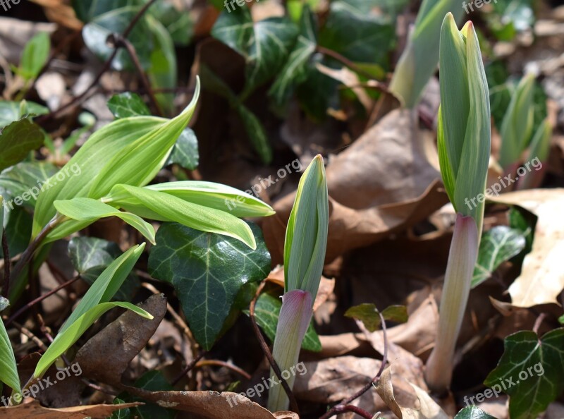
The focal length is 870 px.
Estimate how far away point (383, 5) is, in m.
0.536
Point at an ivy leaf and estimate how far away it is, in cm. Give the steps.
Position in the image: (206, 274)
Edges: (161, 226), (233, 302)
Size in pixels = √((233 − 161)² + (302 − 226)²) = 105 px
Physical size ≈ 4.0 cm
Distance from the camera = focal length × physical size ÷ size in pixels = 870 × 4.0 ÷ 105 = 33.1 cm
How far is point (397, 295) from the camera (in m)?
0.430
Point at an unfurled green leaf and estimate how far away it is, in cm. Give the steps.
Position in the image: (198, 197)
Edges: (103, 197), (273, 210)
Size in pixels = √((273 − 103)² + (210 − 197)²) = 170 px
Physical size ≈ 6.4 cm
Distance from the camera = focal length × physical size ÷ size in pixels = 870 × 6.4 ÷ 170 = 32.8 cm
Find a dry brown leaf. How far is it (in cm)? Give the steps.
Position in the image: (372, 188)
Edges: (272, 257), (430, 147)
Size in pixels = √((430 − 272)² + (257 − 147)²) = 193 px
Physical size ≈ 9.3 cm
Distance from the camera = focal length × physical size ÷ size in pixels = 870 × 9.3 ÷ 193 = 41.9 cm
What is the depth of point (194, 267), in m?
0.336
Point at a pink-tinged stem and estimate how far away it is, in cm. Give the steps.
Position in the image: (453, 301)
Edges: (436, 390), (469, 216)
Size in pixels = √((469 − 436)² + (390 − 216)²) = 177 px
Physical size ≈ 6.8 cm
Distance from the camera = focal length × physical size ÷ size in pixels = 870 × 6.8 ÷ 177 = 33.4 cm
